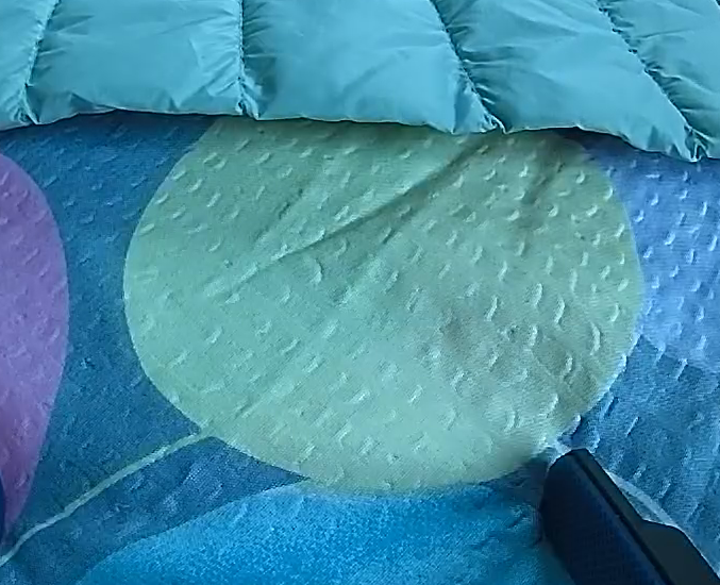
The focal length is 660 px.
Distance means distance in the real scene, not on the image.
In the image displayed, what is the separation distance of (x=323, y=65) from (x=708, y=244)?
9.9 cm

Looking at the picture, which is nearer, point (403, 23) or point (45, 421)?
point (45, 421)

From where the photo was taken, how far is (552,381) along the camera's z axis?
4.63 inches

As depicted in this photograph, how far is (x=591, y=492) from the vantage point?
0.306 feet

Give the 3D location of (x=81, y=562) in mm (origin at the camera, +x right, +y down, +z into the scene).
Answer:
(-43, 44, 92)

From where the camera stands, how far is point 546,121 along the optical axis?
5.42 inches

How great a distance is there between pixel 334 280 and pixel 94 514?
6.2 cm

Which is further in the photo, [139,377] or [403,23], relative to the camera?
[403,23]

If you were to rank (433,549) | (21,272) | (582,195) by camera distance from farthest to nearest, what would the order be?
(582,195) > (21,272) > (433,549)

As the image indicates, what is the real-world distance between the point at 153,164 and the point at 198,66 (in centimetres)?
2.5

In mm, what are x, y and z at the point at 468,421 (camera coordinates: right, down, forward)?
(19, 22, 113)

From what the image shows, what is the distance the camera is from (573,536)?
9.6cm

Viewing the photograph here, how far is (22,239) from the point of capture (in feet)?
0.41

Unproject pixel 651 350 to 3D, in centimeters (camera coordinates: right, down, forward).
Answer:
(5.9, 1.2, 12.2)

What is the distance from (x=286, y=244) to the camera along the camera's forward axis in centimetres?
13.1

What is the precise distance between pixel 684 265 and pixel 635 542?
0.07m

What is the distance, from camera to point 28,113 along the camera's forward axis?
13.5 cm

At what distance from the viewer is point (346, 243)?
0.431 ft

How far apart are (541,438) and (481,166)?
0.212 feet

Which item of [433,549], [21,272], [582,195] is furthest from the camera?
[582,195]

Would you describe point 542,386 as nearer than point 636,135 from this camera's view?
Yes

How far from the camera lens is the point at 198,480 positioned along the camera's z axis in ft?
0.34
